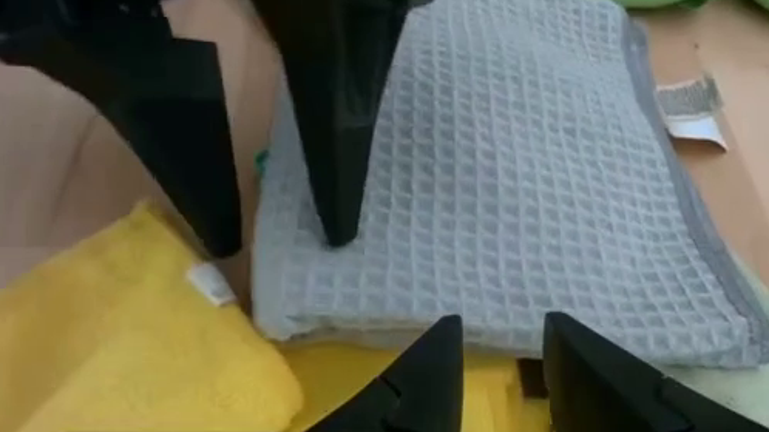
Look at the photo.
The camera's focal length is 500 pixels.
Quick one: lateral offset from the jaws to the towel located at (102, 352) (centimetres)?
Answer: left by 10.8
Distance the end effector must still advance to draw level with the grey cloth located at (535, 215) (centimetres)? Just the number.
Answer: 7.2
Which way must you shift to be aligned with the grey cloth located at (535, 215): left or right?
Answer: right
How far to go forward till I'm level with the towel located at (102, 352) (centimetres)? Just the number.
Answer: 2.3
